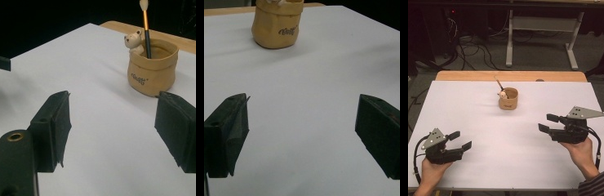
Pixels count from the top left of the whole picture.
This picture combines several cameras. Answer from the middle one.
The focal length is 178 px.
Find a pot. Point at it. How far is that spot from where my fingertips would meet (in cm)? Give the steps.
Where the fingertips would meet: pixel (300, 110), depth ≈ 11.4 cm
Pot: pixel (277, 24), depth ≈ 28.5 cm
Ahead = object depth - fingertip depth = 28.5 - 11.4 = 17.1 cm
Right of the fingertips ≈ -2.2 cm
Down from the fingertips ≈ -12.6 cm
Total distance = √(ahead² + right² + down²) = √(17.1² + (-2.2)² + (-12.6)²) = 21.4 cm
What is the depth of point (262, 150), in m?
0.17
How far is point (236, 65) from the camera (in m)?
0.26
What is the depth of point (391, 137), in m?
0.07
